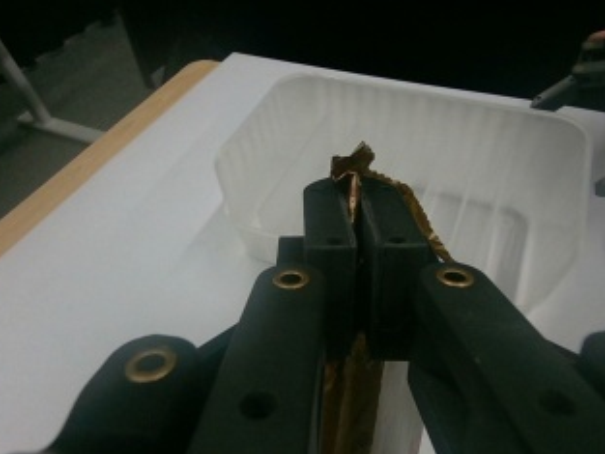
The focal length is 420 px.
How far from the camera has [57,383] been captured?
0.961 ft

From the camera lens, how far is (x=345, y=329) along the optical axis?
8.7 cm

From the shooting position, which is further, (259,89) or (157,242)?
(259,89)

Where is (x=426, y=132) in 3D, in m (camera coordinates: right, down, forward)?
(0.099, -0.076, 0.331)

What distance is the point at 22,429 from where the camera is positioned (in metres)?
0.28

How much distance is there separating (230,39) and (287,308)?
1459 millimetres

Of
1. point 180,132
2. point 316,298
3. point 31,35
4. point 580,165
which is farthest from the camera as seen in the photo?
point 31,35

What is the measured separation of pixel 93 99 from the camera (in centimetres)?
179.8

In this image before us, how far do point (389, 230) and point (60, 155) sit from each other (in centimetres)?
174.5

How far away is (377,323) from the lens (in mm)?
86

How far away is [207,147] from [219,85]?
12.6cm

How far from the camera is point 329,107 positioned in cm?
36.0

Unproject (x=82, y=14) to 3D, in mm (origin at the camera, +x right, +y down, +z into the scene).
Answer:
(-1139, -1103, 2186)

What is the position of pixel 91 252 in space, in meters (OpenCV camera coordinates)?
(-0.184, 0.022, 0.371)

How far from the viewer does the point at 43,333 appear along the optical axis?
321 mm

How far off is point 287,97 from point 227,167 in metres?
0.09

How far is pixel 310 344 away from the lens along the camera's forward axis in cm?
6.0

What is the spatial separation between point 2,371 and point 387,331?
326mm

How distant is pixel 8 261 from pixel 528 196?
446 millimetres

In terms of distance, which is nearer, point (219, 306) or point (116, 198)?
point (219, 306)

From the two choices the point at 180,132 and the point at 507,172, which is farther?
the point at 180,132

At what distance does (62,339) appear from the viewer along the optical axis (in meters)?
0.32

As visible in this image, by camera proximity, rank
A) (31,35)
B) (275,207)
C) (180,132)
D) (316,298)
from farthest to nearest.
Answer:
(31,35) → (180,132) → (275,207) → (316,298)
